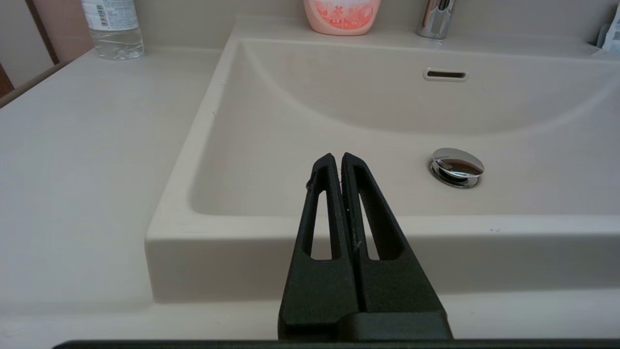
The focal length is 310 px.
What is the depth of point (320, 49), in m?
0.414
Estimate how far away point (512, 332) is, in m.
0.170
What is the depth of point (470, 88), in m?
0.450
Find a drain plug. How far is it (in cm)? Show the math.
Location: (455, 166)
Endpoints: (432, 158), (479, 177)
Apparent size = sqrt((479 - 432)^2 + (177 - 158)^2) = 51 px
Real size ≈ 6.1 cm
Depth = focal length * real size / apparent size = 310 * 6.1 / 51 = 37.1 cm
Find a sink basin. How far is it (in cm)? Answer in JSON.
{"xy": [313, 96], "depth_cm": 43.6}
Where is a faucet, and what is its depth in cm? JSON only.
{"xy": [436, 18], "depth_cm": 45.7}
